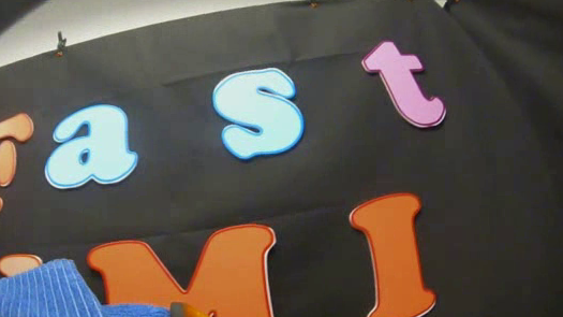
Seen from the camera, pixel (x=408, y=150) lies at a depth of 77.1cm.
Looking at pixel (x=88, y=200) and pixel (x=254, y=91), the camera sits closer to pixel (x=88, y=200).
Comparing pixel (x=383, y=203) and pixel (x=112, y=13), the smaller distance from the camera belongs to pixel (x=383, y=203).
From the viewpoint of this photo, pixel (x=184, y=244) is 62.3cm away.
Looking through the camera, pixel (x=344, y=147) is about 75.7cm away.
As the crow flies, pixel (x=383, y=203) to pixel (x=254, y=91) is 42.1cm.
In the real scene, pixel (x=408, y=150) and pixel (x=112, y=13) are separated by 165.4cm, point to point.
